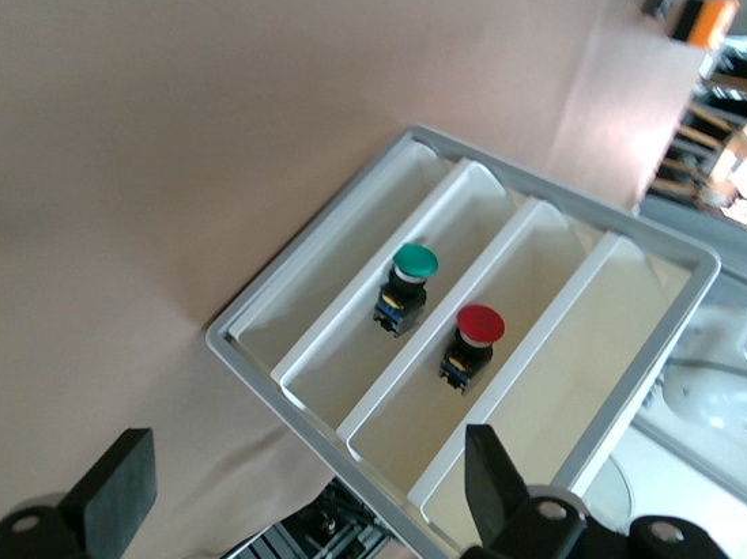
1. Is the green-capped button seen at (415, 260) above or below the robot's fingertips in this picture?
Above
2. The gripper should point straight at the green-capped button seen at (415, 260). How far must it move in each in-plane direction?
0.068 m to the right; 0.020 m up
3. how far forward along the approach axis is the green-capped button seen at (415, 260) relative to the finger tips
About 0.276 m
